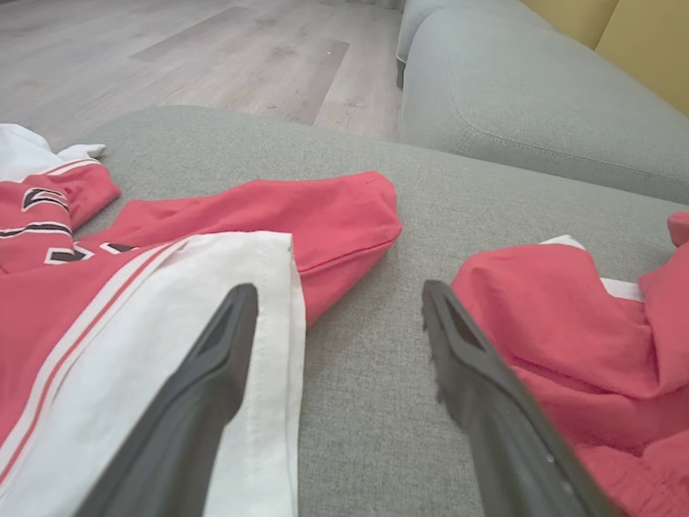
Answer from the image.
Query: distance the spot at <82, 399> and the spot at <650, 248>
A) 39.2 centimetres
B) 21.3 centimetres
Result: A
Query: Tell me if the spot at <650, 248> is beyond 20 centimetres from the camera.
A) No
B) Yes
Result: B
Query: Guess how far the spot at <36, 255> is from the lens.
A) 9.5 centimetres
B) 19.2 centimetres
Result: B
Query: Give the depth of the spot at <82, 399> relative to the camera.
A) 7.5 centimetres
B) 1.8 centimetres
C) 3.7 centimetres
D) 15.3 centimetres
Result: D
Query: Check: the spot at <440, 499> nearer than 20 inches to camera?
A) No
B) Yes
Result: B
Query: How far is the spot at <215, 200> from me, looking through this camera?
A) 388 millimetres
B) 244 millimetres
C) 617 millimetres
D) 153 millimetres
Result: B
